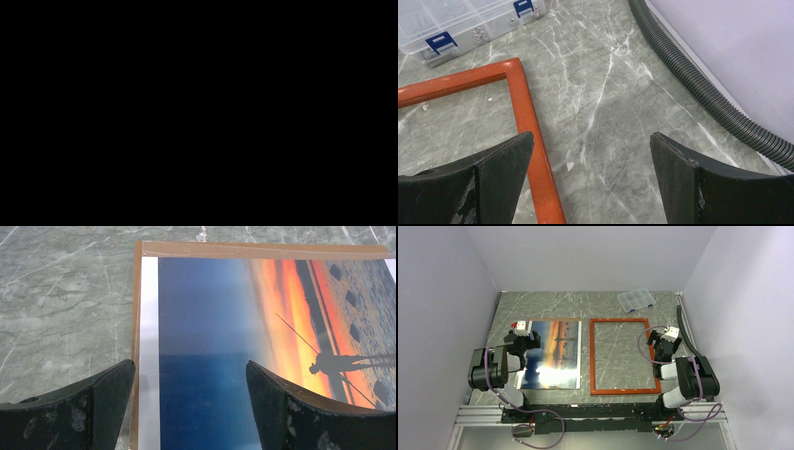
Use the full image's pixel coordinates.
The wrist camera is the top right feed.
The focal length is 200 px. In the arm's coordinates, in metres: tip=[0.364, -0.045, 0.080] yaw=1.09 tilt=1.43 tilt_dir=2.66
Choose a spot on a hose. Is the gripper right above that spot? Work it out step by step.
Hose: at (697, 88)
Going straight down, the gripper lands at: (595, 166)
Gap right in the picture ≈ 0.121 m
Gap up in the picture ≈ 0.088 m
Picture right, in the arm's axes = (cos(yaw), sin(yaw)) = (cos(1.09), sin(1.09)) = (0.462, 0.887)
Picture up, in the arm's axes = (-sin(yaw), cos(yaw)) = (-0.887, 0.462)
Move = gap right * picture right + gap up * picture up = 0.121 * (0.462, 0.887) + 0.088 * (-0.887, 0.462) = (-0.022, 0.148) m
Target = tip + move = (0.364, -0.045) + (-0.022, 0.148) = (0.342, 0.103) m
Distance to move = sqrt((-0.022)^2 + 0.148^2) = 0.150 m
Lined up (within 0.02 m)? 0.150 >= 0.02, so no
